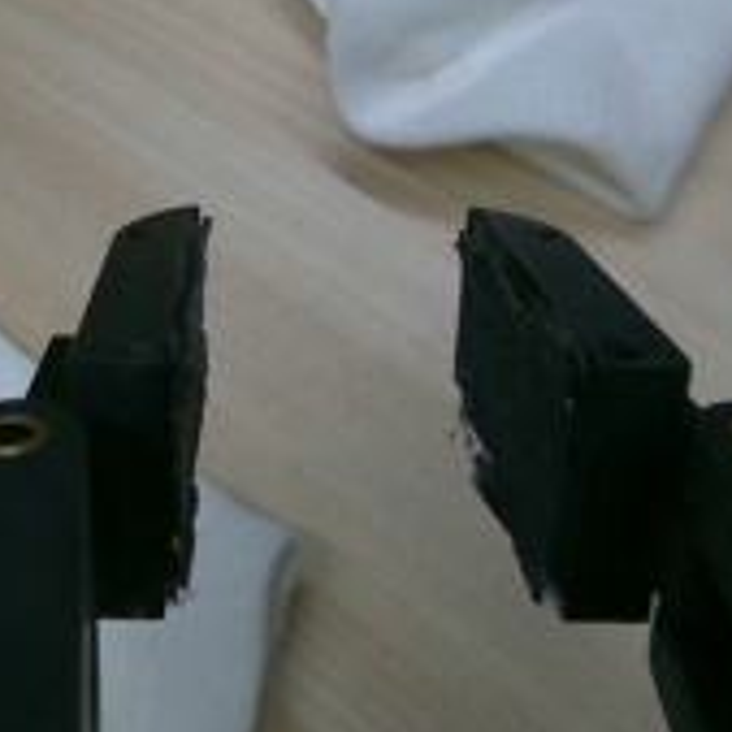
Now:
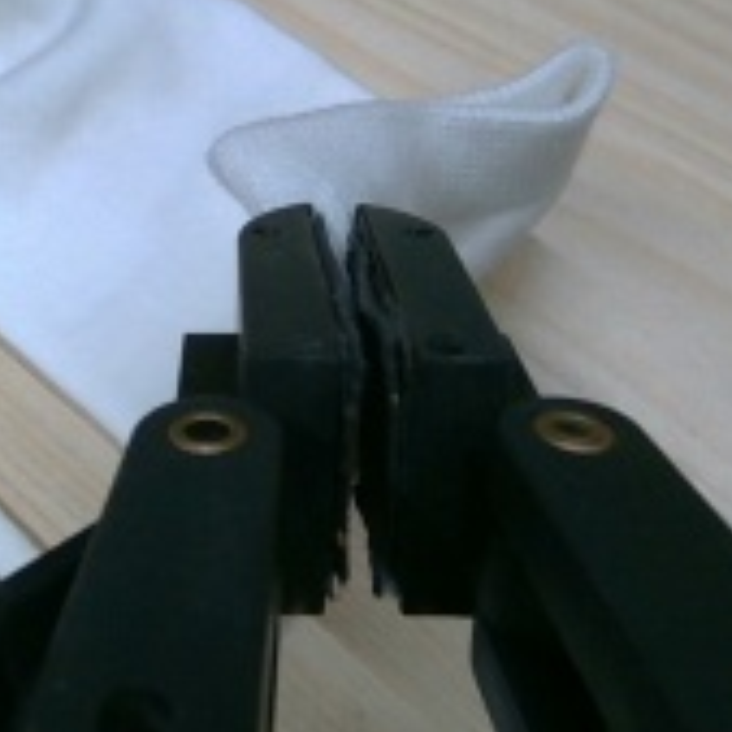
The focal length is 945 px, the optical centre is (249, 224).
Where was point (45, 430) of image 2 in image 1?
[32, 264]
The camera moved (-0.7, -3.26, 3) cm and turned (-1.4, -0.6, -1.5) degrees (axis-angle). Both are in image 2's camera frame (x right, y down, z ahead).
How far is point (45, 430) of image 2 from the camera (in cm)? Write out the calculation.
Match in image 1: (32, 264)
Lens distortion: small
Without the rotation = (32, 264) rotated by (1.4, 0.6, 1.5) degrees = (42, 235)
Parallax in y = 235 - 430 = -195 px
Pixels from centre = 235 - 224 = 11 px
Depth = (focal length · move down - pixels from centre · move ahead) / parallax = (945 · (-3.26) - 11 · 3) / (-195) = (-3080.7 - 33) / (-195) = -3113.7 / (-195) = 16.0 cm
